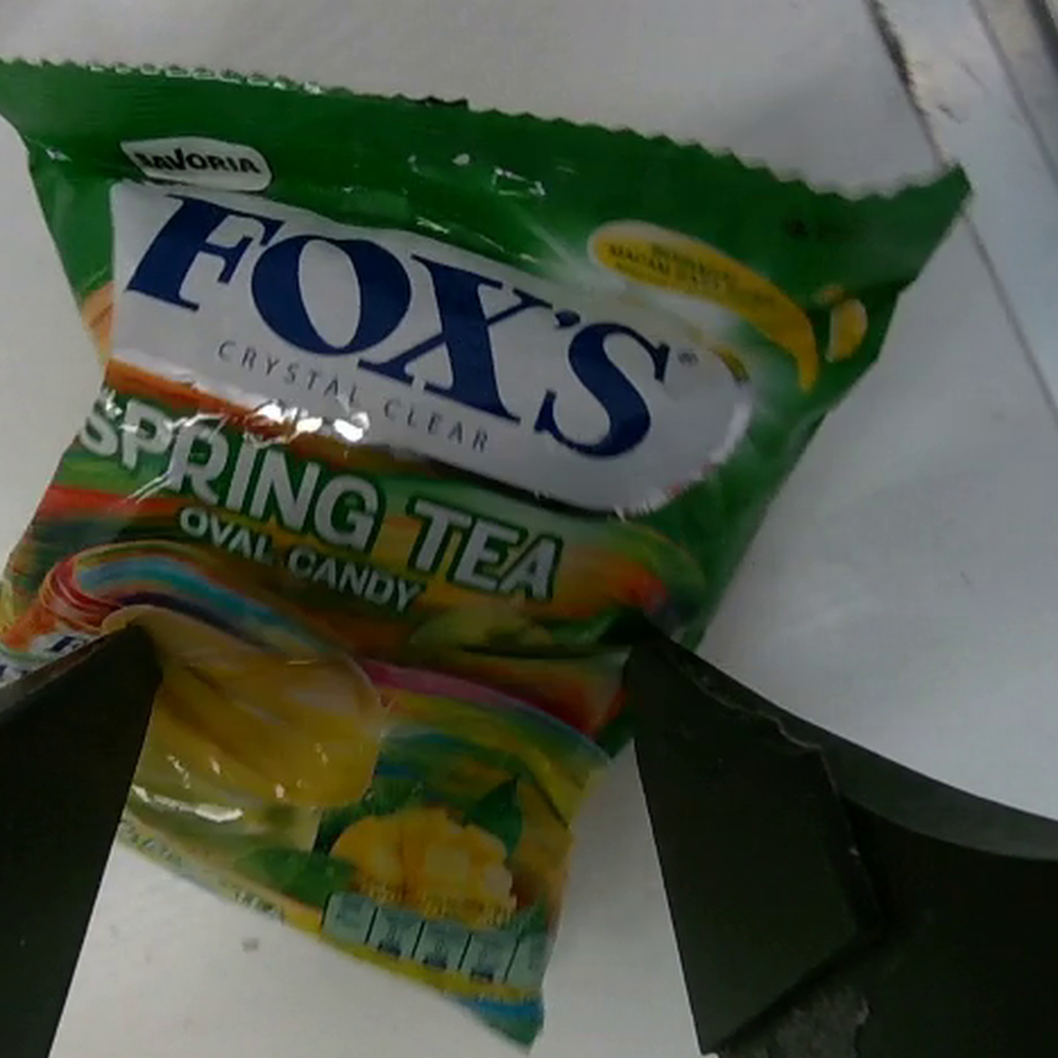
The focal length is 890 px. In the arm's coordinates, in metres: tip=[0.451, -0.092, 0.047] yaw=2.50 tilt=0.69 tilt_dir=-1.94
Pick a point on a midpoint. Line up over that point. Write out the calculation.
Midpoint: at (381, 794)
Where the gripper would land: (389, 655)
Offset right in the picture ≈ 0.002 m
Offset up in the picture ≈ -0.019 m
Picture right, in the arm's axes = (cos(yaw), sin(yaw)) = (cos(2.50), sin(2.50)) = (-0.801, 0.598)
Picture up, in the arm's axes = (-sin(yaw), cos(yaw)) = (-0.598, -0.801)
Move = offset right · picture right + offset up · picture up = 0.002 · (-0.801, 0.598) + (-0.019) · (-0.598, -0.801) = (0.010, 0.016) m
Target = tip + move = (0.451, -0.092) + (0.010, 0.016) = (0.461, -0.076) m
Distance to move = √(0.010² + 0.016²) = 0.019 m
Lined up before the move (within 0.02 m)? 0.019 < 0.02, so yes
